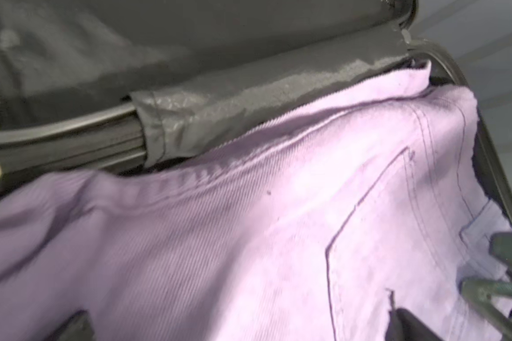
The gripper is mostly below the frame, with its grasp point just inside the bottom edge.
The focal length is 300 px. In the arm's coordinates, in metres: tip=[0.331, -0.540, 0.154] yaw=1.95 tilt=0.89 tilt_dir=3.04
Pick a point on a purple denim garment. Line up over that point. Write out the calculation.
Purple denim garment: at (232, 264)
Where the gripper would land: (202, 314)
Offset right in the picture ~ 0.013 m
Offset up in the picture ~ 0.017 m
Picture right, in the arm's axes = (cos(yaw), sin(yaw)) = (cos(1.95), sin(1.95)) = (-0.370, 0.929)
Picture up, in the arm's axes = (-sin(yaw), cos(yaw)) = (-0.929, -0.370)
Move = offset right * picture right + offset up * picture up = 0.013 * (-0.370, 0.929) + 0.017 * (-0.929, -0.370) = (-0.021, 0.006) m
Target = tip + move = (0.331, -0.540) + (-0.021, 0.006) = (0.310, -0.534) m
Length of the move = sqrt((-0.021)**2 + 0.006**2) = 0.022 m
Lined up before the move (within 0.02 m)? 0.022 >= 0.02, so no
